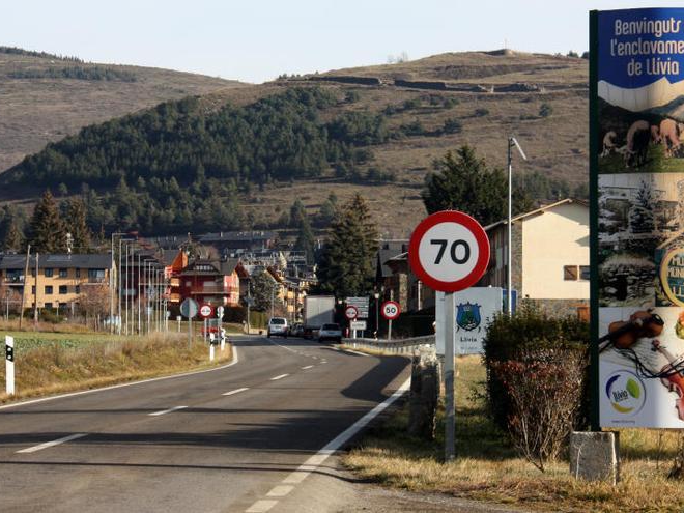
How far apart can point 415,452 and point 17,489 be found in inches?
193

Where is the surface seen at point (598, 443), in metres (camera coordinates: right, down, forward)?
(2.23, 1.62, 11.36)

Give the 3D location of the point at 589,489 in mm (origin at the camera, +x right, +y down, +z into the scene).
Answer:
(2065, 1948, 10924)

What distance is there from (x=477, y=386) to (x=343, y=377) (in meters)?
7.94

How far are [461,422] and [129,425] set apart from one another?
4589 millimetres

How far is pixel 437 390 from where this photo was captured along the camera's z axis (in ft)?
51.6

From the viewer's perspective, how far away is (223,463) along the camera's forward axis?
13.2m

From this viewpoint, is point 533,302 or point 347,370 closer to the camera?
point 533,302

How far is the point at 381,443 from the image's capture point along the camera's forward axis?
1533 cm

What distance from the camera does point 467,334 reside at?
36.9 m

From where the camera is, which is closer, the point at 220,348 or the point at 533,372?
the point at 533,372

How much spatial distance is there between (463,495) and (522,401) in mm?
1905

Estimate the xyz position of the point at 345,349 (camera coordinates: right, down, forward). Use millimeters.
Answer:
(207, 5277, 74335)

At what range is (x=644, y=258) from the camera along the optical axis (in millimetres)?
11323

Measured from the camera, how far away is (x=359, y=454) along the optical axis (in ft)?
46.3

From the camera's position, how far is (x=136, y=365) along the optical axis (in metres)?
40.4

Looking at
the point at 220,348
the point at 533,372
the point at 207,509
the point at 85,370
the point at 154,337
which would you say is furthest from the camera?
the point at 220,348

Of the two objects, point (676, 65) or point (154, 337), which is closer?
point (676, 65)

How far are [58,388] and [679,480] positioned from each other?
1828 cm

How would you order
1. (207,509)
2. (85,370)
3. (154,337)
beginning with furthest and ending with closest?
(154,337)
(85,370)
(207,509)

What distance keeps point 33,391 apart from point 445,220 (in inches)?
610

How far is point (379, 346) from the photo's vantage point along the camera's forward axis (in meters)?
70.9

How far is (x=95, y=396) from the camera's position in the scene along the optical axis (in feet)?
82.9
